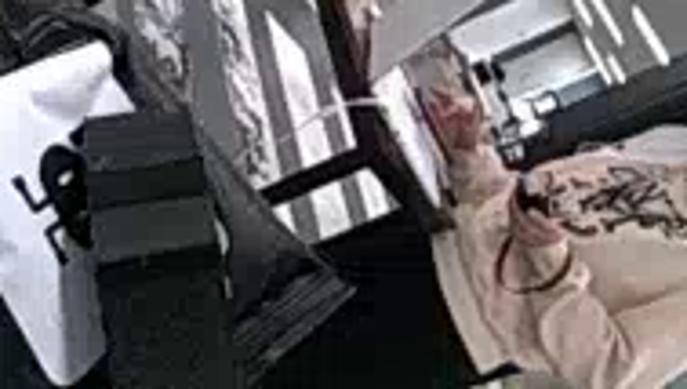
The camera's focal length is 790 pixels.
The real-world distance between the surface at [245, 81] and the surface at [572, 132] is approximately 2.22 m.
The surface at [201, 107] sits 3.15 m from the camera.
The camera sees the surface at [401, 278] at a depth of 1.63 m.
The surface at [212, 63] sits 3.47 m from the camera.
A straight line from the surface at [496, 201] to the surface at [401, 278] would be 0.25 m long.
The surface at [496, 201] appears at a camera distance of 1.51 m.
